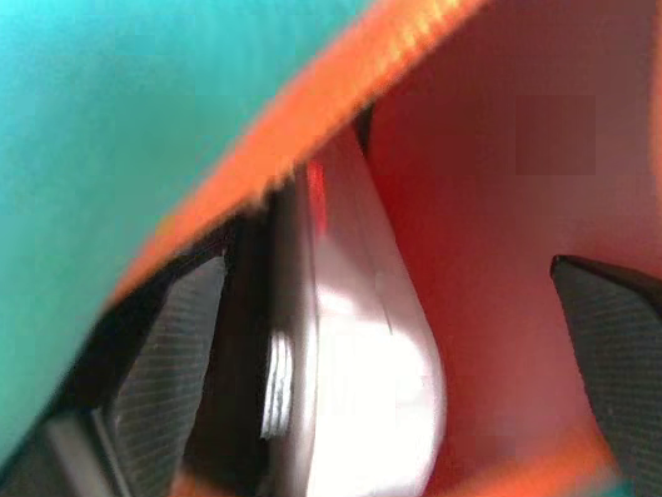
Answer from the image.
Let me check the distance from pixel <352, 381> to pixel <622, 466>. Measure in inches. Number only.
Answer: 1.8
At what distance from the camera does pixel <204, 291> appear, in inches? Number only.
Answer: 3.5
What's the range from the camera to pixel <635, 309>, in inches? Number only.
Answer: 2.9
Compare the depth of pixel <153, 431> and pixel <352, 381>. Which is farther?
Answer: pixel <352, 381>
camera to pixel <580, 311> distance pls
Measure in inches. Number only.
Answer: 3.5
Along the viewing direction, how far away is pixel <94, 343>, in inches? Number only.
Answer: 2.6
How far off is pixel <622, 466> from whoever took this picture, in inches? Number only.
Answer: 3.0
From pixel <204, 291>, how far is pixel <580, 311>, in inches? Number only.
Answer: 2.7
